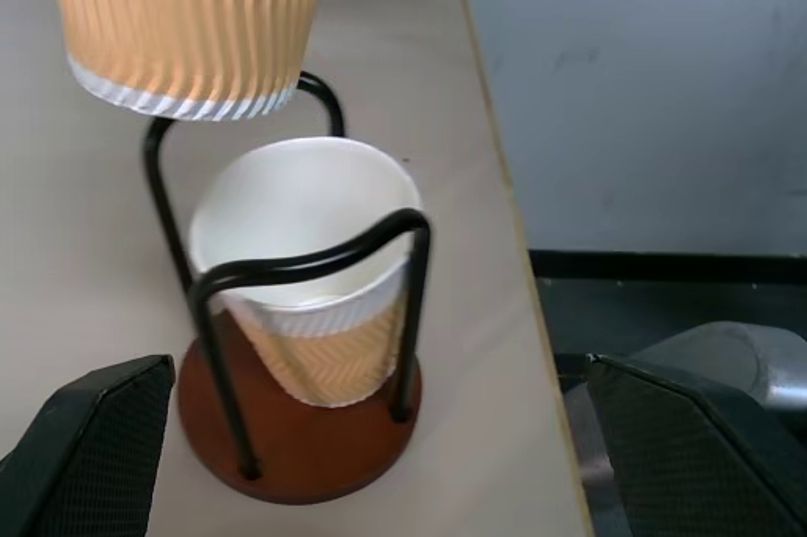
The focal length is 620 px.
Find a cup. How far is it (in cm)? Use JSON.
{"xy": [184, 35], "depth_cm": 13.9}
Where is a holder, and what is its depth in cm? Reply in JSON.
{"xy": [272, 459], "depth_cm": 24.6}
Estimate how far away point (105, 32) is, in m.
0.142
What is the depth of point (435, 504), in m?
0.241
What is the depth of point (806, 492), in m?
0.062
